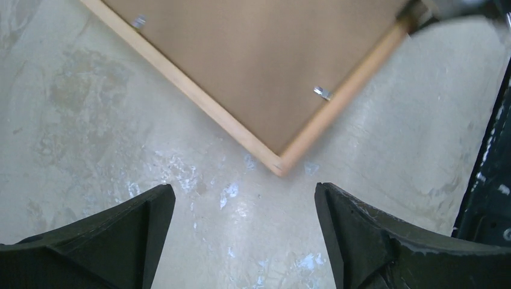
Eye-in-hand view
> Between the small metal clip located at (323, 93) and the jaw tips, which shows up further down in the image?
The jaw tips
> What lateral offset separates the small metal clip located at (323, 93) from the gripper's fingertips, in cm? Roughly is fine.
Right by 8 cm
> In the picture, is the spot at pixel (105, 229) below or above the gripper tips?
Below
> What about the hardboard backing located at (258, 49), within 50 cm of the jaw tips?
Yes
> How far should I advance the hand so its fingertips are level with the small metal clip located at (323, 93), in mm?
144 mm
